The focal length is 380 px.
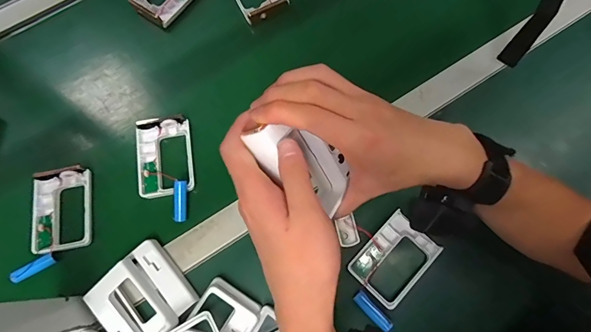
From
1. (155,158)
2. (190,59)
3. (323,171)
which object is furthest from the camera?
(190,59)

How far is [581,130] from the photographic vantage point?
1.596 feet

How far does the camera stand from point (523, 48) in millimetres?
451

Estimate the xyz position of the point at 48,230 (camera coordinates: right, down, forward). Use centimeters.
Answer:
(-29.9, 7.8, 47.0)

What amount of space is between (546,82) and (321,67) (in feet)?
1.367

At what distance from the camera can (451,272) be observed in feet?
1.478

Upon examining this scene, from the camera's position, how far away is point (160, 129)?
49.6 centimetres

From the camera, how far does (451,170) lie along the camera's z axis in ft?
0.927

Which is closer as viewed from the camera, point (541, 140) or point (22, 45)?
point (541, 140)

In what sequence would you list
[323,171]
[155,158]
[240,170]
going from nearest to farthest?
[240,170]
[323,171]
[155,158]

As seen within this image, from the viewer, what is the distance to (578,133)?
19.13 inches

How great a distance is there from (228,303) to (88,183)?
24.0cm

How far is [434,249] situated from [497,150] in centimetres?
16.6

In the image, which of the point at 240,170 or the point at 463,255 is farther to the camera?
the point at 463,255

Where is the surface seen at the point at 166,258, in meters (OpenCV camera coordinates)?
(-0.149, 0.107, 0.444)

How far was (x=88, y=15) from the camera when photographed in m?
0.582

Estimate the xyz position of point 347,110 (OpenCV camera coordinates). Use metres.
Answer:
(0.037, -0.039, 0.264)

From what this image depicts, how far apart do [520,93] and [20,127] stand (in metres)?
0.690

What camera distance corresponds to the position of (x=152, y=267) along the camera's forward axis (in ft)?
1.442

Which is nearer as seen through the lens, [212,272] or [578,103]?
[212,272]

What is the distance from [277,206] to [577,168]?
430 millimetres

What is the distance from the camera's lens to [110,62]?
541 millimetres
